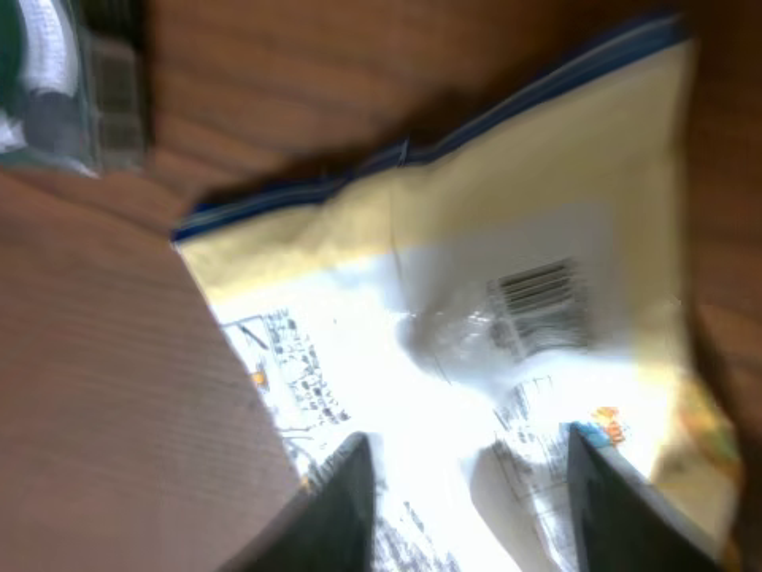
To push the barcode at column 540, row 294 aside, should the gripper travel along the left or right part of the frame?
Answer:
Right.
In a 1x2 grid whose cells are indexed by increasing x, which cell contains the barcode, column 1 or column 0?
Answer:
Column 1.
